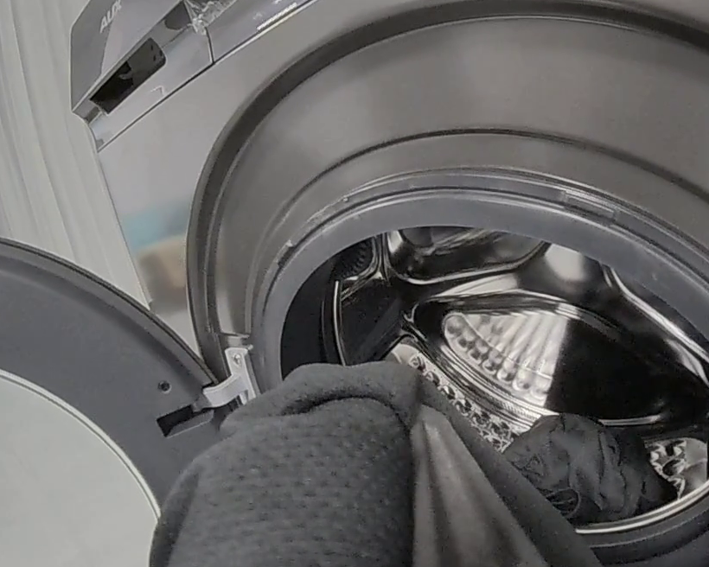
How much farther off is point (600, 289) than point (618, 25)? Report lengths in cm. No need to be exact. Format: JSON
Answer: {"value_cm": 33}
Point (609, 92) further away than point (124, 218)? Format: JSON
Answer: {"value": false}
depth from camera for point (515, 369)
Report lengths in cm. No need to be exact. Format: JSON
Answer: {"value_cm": 57}
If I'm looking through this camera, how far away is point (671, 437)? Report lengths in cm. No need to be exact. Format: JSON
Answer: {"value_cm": 44}
